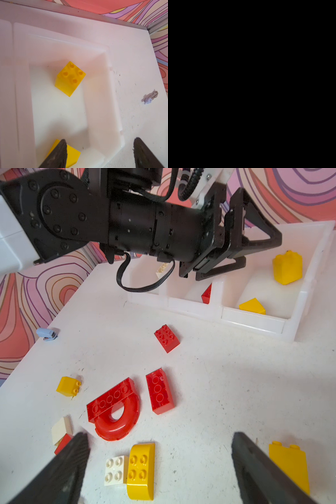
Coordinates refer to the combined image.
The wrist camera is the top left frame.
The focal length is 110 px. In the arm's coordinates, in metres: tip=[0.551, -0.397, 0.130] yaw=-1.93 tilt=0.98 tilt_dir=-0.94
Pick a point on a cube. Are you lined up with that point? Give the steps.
Cube: at (69, 78)
Going straight down, the gripper lands at: (58, 134)
Offset right in the image ≈ -0.002 m
Offset up in the image ≈ 0.076 m
Image right, in the arm's axes = (cos(yaw), sin(yaw)) = (cos(-1.93), sin(-1.93)) = (-0.352, -0.936)
Image up, in the arm's axes = (-sin(yaw), cos(yaw)) = (0.936, -0.352)
Move = offset right × image right + offset up × image up = -0.002 × (-0.352, -0.936) + 0.076 × (0.936, -0.352) = (0.072, -0.025) m
Goal = tip + move = (0.551, -0.397) + (0.072, -0.025) = (0.623, -0.422) m
Length of the move = √(0.072² + (-0.025)²) = 0.076 m
Lined up (within 0.02 m)? 0.076 ≥ 0.02, so no
